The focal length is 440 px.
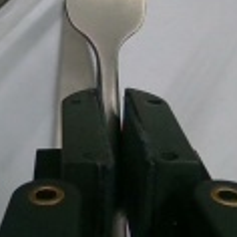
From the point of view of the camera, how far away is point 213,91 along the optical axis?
0.690 ft

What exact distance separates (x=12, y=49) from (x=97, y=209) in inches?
5.76

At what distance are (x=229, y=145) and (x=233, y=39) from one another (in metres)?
0.064

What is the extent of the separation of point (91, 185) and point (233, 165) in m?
0.125

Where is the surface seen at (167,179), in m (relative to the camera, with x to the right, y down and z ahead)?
(0.008, 0.011, 0.078)

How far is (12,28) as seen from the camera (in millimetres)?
214

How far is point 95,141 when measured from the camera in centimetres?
8.2

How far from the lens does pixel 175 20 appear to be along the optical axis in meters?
0.232

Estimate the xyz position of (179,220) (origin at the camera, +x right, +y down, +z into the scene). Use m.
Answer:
(0.011, 0.018, 0.080)

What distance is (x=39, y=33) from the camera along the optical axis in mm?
215

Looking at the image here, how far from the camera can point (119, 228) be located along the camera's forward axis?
88 millimetres

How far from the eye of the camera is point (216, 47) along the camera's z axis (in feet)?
0.742

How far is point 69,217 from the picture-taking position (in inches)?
2.54

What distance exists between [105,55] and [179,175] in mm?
46

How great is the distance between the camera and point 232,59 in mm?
223

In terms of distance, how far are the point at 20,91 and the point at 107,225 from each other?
12.7 centimetres

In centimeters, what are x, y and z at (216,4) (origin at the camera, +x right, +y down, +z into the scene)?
(5.3, -6.3, 24.4)
